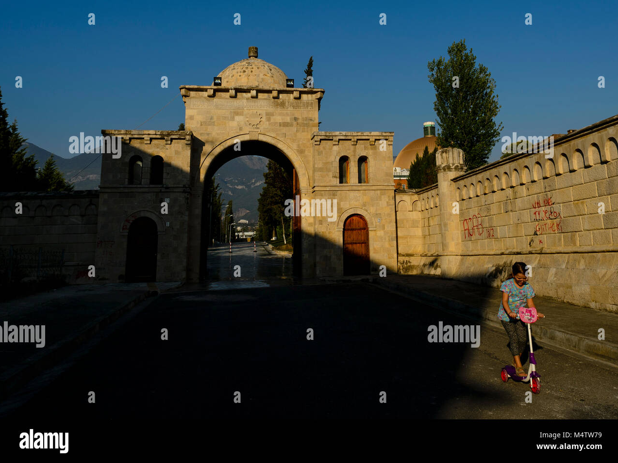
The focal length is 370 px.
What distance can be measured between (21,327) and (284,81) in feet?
60.6

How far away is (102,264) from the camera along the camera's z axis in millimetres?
16795

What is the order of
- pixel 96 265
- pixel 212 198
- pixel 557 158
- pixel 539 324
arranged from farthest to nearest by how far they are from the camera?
1. pixel 212 198
2. pixel 96 265
3. pixel 557 158
4. pixel 539 324

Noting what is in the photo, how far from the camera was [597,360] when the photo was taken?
501 cm

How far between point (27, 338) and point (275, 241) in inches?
2344

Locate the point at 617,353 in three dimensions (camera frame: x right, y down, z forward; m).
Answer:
(4.02, 1.59, 4.84)

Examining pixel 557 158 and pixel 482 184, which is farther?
pixel 482 184

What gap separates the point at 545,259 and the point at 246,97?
15.3 metres

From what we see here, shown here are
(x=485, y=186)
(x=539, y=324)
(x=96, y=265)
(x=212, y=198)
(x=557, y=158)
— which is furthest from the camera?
(x=212, y=198)

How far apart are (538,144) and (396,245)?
926 cm

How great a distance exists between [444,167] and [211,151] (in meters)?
11.1

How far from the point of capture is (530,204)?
10.4 meters

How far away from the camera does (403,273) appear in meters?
18.5

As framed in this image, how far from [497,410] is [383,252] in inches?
588

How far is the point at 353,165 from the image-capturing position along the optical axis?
61.2ft

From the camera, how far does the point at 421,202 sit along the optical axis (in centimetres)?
1861

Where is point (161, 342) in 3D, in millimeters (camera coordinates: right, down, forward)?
(-2518, 1890, 6380)

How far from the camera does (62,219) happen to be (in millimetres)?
17149

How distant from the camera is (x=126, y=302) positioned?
10079 mm

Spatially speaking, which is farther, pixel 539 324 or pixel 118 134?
pixel 118 134

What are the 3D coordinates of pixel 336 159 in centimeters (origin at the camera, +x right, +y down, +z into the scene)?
(139, -359, 1860)

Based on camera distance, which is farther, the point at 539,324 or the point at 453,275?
the point at 453,275
